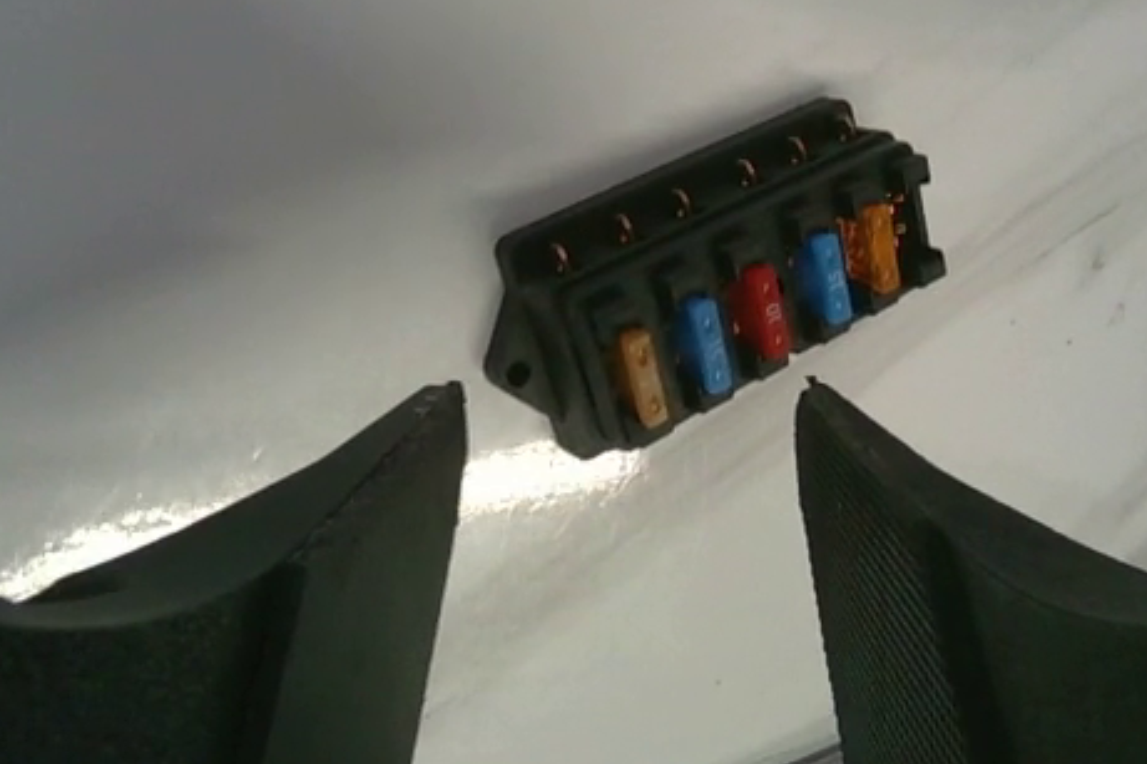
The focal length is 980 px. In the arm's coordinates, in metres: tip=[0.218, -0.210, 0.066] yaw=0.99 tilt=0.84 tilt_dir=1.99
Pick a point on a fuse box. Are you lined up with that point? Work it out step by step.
Fuse box: at (675, 287)
Going straight down, the gripper lands at: (448, 315)
Gap right in the picture ≈ 0.033 m
Gap up in the picture ≈ 0.008 m
Picture right, in the arm's axes = (cos(yaw), sin(yaw)) = (cos(0.99), sin(0.99)) = (0.549, 0.836)
Picture up, in the arm's axes = (-sin(yaw), cos(yaw)) = (-0.836, 0.549)
Move = gap right · picture right + gap up · picture up = 0.033 · (0.549, 0.836) + 0.008 · (-0.836, 0.549) = (0.011, 0.032) m
Target = tip + move = (0.218, -0.210) + (0.011, 0.032) = (0.229, -0.178) m
Length of the move = √(0.011² + 0.032²) = 0.034 m
Lined up (within 0.02 m)? 0.034 ≥ 0.02, so no
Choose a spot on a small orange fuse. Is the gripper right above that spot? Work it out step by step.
Small orange fuse: at (638, 372)
Going straight down, the gripper lands at: (448, 315)
Gap right in the picture ≈ 0.023 m
Gap up in the picture ≈ -0.006 m
Picture right, in the arm's axes = (cos(yaw), sin(yaw)) = (cos(0.99), sin(0.99)) = (0.549, 0.836)
Picture up, in the arm's axes = (-sin(yaw), cos(yaw)) = (-0.836, 0.549)
Move = gap right · picture right + gap up · picture up = 0.023 · (0.549, 0.836) + (-0.006) · (-0.836, 0.549) = (0.018, 0.016) m
Target = tip + move = (0.218, -0.210) + (0.018, 0.016) = (0.236, -0.194) m
Length of the move = √(0.018² + 0.016²) = 0.024 m
Lined up (within 0.02 m)? 0.024 ≥ 0.02, so no
